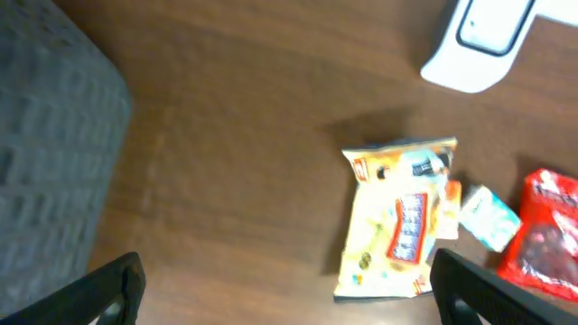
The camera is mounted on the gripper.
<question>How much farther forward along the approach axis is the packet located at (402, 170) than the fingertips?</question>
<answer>23.3 centimeters</answer>
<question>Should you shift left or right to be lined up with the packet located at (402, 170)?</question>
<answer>right</answer>
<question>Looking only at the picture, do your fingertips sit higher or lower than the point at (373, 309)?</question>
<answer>higher</answer>
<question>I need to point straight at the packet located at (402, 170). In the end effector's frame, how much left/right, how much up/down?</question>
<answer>right: 13.1 centimeters / down: 8.6 centimeters</answer>
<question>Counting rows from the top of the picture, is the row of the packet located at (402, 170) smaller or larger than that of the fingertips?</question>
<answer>smaller</answer>
